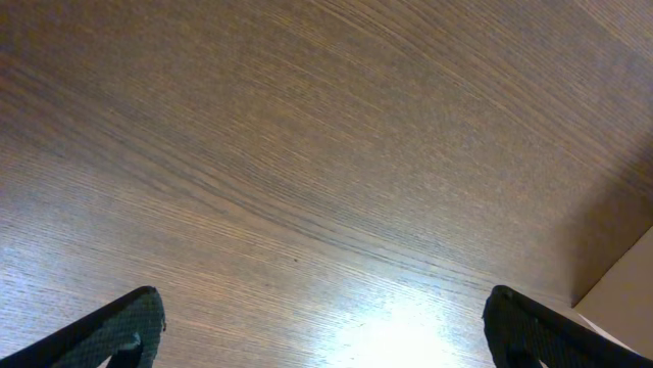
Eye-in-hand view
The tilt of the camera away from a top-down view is 19 degrees.
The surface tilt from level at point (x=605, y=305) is 81 degrees.
